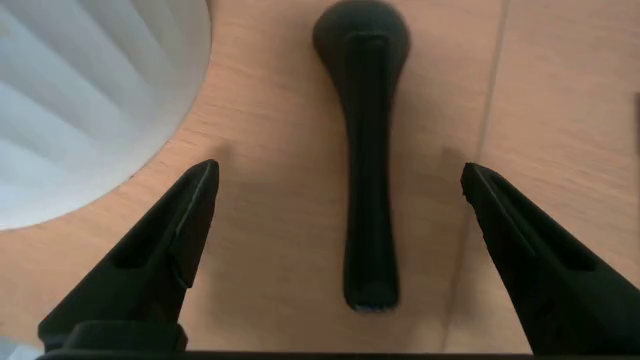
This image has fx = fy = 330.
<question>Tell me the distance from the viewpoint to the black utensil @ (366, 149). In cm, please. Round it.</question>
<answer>Approximately 14 cm</answer>
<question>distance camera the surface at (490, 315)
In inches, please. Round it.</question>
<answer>Approximately 5 in</answer>
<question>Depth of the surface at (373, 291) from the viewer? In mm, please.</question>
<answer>Approximately 126 mm</answer>
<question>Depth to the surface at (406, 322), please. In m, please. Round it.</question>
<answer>Approximately 0.13 m</answer>
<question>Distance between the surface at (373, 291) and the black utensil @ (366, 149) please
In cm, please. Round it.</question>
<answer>Approximately 6 cm</answer>
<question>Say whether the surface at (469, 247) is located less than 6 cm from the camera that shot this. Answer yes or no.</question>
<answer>No</answer>
